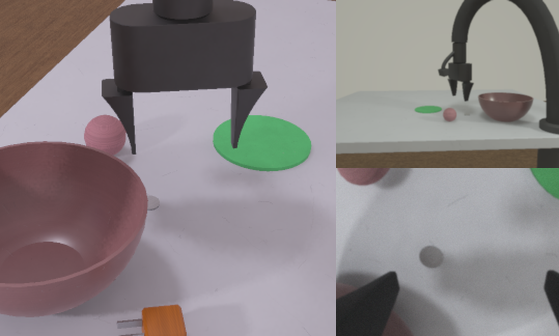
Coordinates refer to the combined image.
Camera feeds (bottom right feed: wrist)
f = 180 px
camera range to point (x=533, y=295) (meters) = 0.168
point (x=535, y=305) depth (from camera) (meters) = 0.175
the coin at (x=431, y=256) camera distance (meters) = 0.153
